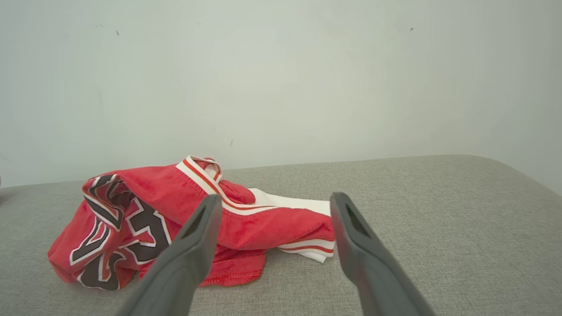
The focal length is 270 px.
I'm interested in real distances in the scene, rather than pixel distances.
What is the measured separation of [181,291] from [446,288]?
0.21 meters

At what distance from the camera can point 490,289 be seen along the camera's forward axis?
0.19m

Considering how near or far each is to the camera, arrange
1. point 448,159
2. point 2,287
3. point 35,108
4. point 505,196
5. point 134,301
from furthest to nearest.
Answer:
point 35,108 → point 448,159 → point 505,196 → point 2,287 → point 134,301

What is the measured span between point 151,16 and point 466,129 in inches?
26.56

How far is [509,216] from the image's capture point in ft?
0.91

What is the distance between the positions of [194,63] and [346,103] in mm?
317

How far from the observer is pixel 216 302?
0.686 ft

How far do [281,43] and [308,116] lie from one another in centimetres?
14.8

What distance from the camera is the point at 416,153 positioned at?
1.963 feet

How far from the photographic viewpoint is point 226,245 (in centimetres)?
21.3

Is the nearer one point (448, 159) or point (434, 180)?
point (434, 180)

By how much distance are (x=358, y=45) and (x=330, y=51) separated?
0.05 metres

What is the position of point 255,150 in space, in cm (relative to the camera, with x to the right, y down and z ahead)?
(-5.9, -1.6, 61.8)

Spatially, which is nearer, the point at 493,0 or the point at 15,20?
the point at 493,0

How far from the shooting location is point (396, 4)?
1.694ft

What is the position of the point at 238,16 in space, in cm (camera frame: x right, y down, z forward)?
(-7.9, -26.0, 53.7)

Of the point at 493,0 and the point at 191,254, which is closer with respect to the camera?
the point at 191,254

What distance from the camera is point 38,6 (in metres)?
0.55

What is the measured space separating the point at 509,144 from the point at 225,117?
62.2cm

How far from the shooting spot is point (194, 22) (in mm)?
544

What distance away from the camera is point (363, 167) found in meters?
0.43

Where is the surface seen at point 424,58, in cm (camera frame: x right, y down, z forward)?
(27.8, -19.1, 54.0)

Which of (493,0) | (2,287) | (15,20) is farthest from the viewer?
(15,20)
